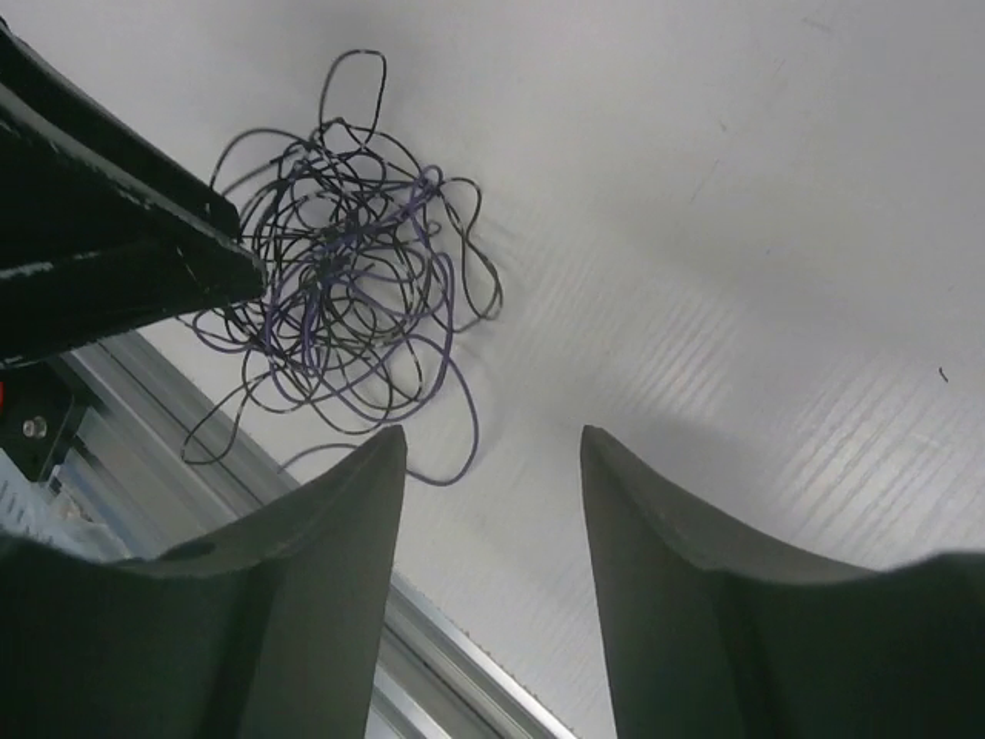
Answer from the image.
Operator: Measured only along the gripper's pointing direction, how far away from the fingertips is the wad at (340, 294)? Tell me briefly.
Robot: The gripper's remaining advance to be level with the wad at (340, 294) is 125mm.
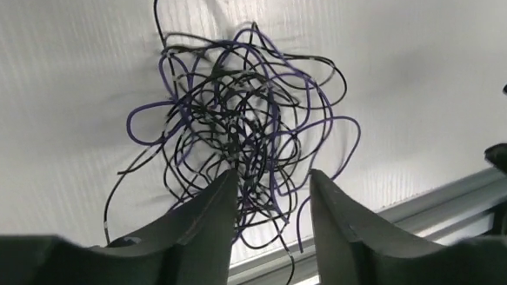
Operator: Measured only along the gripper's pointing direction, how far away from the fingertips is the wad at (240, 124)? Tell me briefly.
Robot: The gripper's remaining advance to be level with the wad at (240, 124) is 59mm.
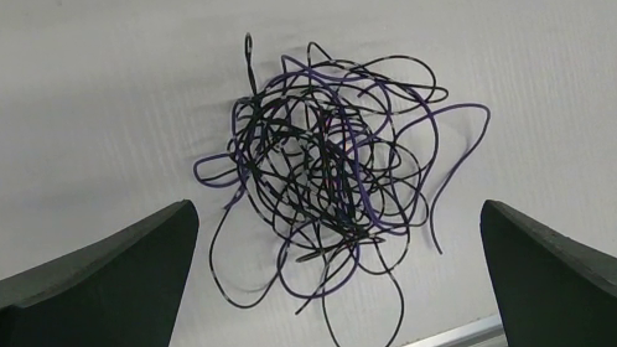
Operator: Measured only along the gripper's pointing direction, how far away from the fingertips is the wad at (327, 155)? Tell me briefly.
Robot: The gripper's remaining advance to be level with the wad at (327, 155) is 80mm.
